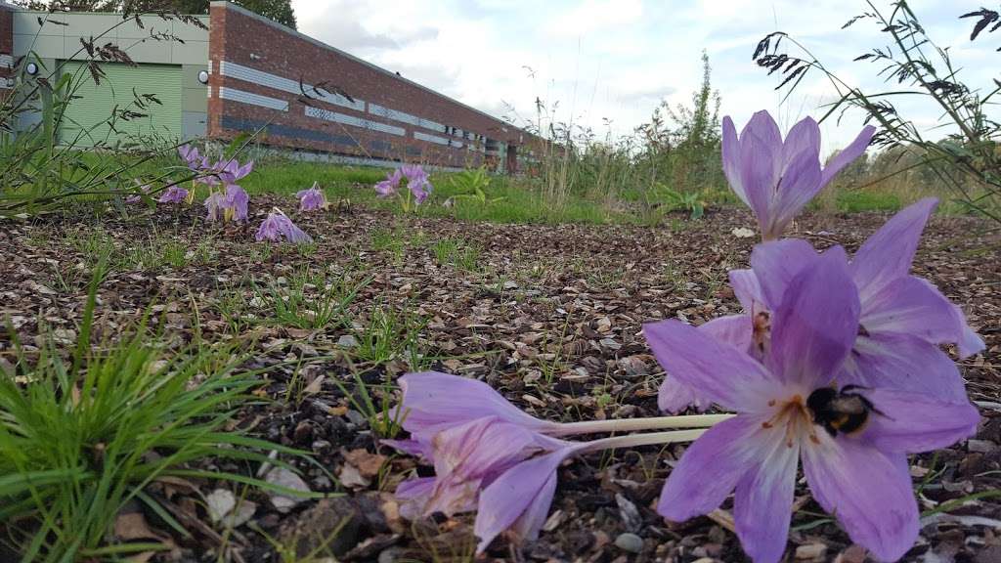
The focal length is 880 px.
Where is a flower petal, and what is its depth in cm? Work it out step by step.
Location: (456, 402)
Opposite edges: (404, 394), (557, 426)
Apparent size = sqrt((557 - 404)^2 + (426 - 394)^2) = 156 px
Actual size ≈ 4.7 cm
Distance = focal length * actual size / apparent size = 880 * 4.7 / 156 = 26.5 cm
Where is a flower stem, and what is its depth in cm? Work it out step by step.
Location: (639, 425)
Opposite edges: (547, 433), (732, 414)
Apparent size = sqrt((732 - 547)^2 + (433 - 414)^2) = 186 px
Actual size ≈ 5.7 cm
Distance = focal length * actual size / apparent size = 880 * 5.7 / 186 = 27.0 cm
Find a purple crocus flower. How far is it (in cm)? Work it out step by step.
Location: (794, 425)
Opposite edges: (659, 323), (917, 512)
Apparent size = sqrt((917 - 659)^2 + (512 - 323)^2) = 320 px
Actual size ≈ 8.3 cm
Distance = focal length * actual size / apparent size = 880 * 8.3 / 320 = 22.8 cm
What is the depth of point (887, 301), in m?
0.235
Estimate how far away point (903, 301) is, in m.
0.233
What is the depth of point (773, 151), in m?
0.281
